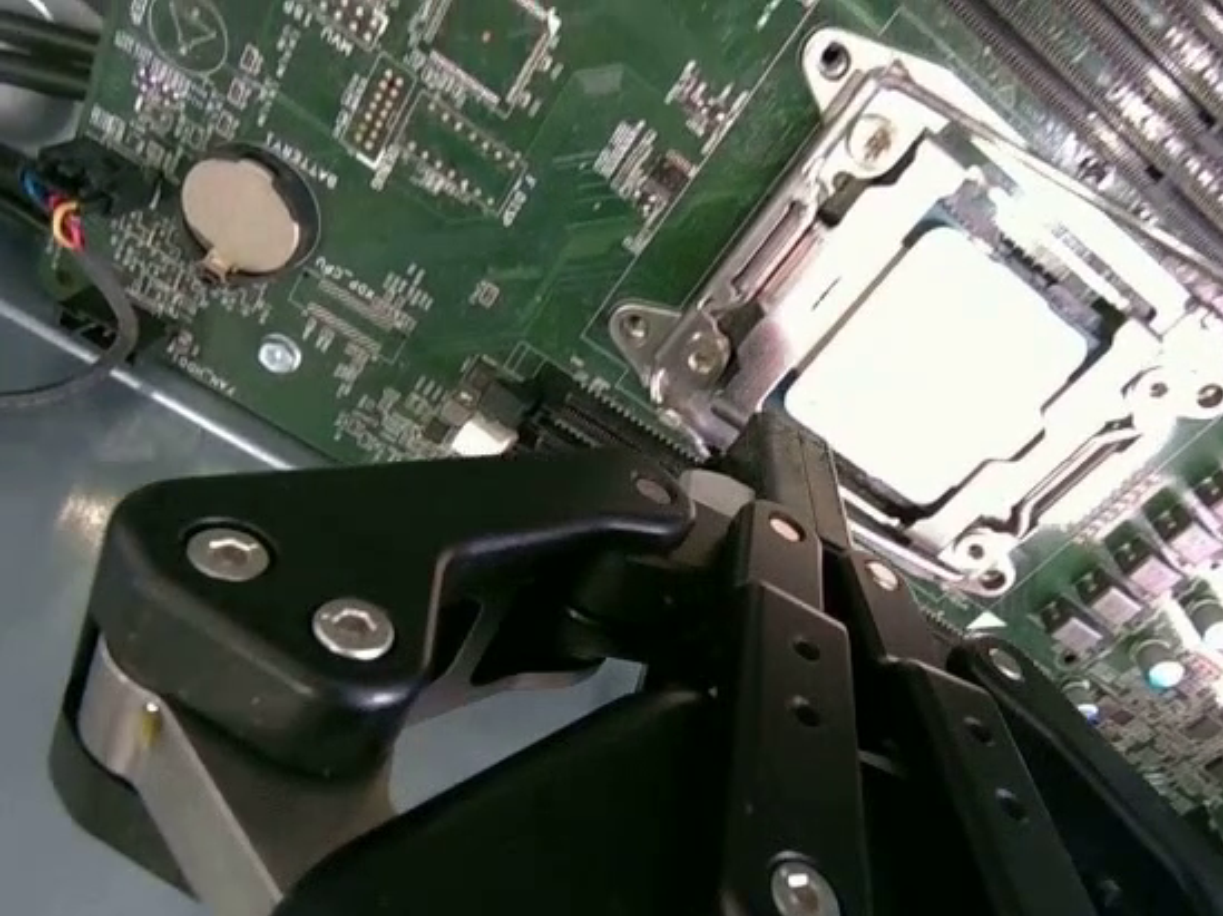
required jaw opening for the cpu: 1.7 inches
distance camera to the metal-framed motherboard socket: 5.8 inches
the coin battery z-depth: 5.9 inches
range to the cpu: 6.2 inches
